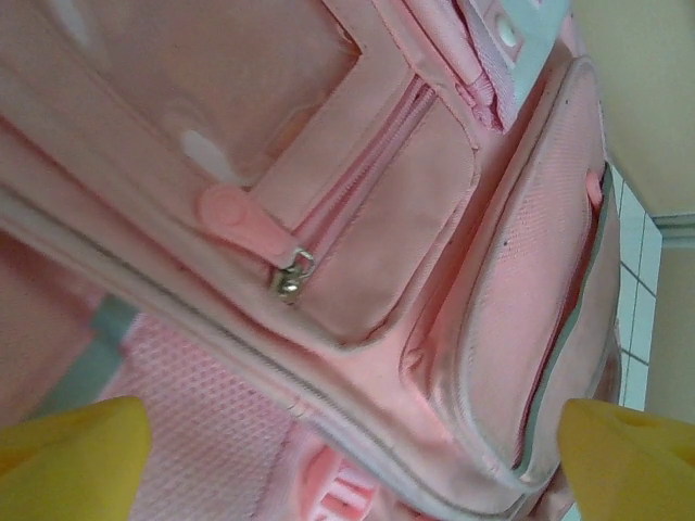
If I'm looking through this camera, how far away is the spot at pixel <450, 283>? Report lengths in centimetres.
17.2 centimetres
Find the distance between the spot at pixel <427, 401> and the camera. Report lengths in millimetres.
164 millimetres
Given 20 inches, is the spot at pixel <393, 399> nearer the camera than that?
Yes
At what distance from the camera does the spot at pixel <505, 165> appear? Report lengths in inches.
7.6 inches
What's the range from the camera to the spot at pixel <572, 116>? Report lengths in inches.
8.7 inches
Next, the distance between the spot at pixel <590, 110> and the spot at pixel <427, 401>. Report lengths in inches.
7.6 inches
